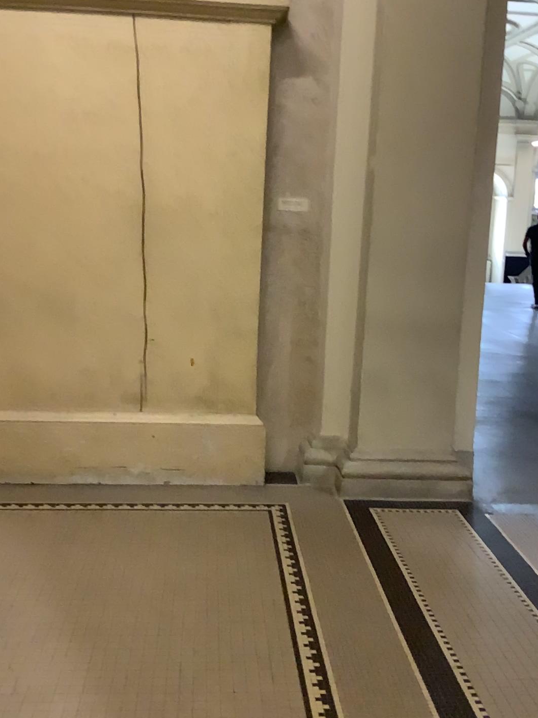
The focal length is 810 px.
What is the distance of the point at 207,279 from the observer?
4460mm

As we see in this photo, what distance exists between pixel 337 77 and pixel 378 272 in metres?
1.11

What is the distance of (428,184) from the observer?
4.31m

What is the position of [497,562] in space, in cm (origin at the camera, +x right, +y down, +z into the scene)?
(105, 93, 379)

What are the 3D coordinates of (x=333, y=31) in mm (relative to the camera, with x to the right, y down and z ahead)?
(359, -1825, 4418)

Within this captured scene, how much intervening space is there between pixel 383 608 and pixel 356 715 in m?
0.70

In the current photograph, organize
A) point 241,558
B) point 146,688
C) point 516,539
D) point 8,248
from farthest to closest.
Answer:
point 8,248 → point 516,539 → point 241,558 → point 146,688

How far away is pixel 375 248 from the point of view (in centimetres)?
440

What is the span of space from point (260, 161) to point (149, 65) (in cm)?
80

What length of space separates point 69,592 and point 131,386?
144 cm

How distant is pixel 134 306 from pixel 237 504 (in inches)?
47.7

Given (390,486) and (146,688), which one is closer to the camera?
(146,688)

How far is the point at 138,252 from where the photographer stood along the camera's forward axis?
4.41 m

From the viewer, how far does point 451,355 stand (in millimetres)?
4542

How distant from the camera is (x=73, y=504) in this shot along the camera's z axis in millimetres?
4292

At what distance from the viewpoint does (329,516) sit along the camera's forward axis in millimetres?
4283

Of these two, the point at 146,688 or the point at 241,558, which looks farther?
the point at 241,558

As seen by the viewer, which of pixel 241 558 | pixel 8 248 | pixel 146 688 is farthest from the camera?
pixel 8 248

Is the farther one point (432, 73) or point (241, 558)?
point (432, 73)

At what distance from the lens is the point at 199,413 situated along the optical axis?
4596 mm

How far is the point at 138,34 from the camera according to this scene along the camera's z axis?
418 centimetres

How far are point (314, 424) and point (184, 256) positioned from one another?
126 cm

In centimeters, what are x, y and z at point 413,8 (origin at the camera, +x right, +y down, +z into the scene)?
(76, -183, 413)
